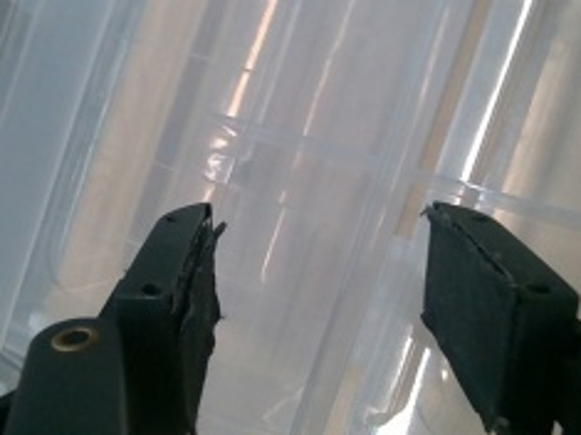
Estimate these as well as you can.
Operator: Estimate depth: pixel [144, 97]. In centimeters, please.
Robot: 37.7
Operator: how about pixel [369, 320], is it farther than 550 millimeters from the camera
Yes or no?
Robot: No
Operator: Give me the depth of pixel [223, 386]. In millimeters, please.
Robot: 329
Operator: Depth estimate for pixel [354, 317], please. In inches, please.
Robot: 11.9
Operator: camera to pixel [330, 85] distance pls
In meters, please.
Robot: 0.324
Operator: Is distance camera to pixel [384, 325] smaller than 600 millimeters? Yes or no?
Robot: Yes
